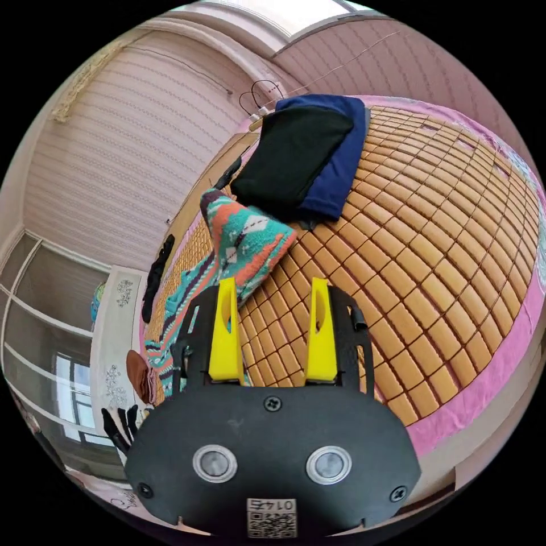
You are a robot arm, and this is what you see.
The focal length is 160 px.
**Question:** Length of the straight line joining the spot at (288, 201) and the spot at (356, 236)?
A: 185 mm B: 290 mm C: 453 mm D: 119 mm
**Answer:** D: 119 mm

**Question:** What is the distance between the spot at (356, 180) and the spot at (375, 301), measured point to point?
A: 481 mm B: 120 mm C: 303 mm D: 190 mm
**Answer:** D: 190 mm

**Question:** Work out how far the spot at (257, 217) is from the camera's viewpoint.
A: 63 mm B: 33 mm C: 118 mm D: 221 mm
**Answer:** D: 221 mm

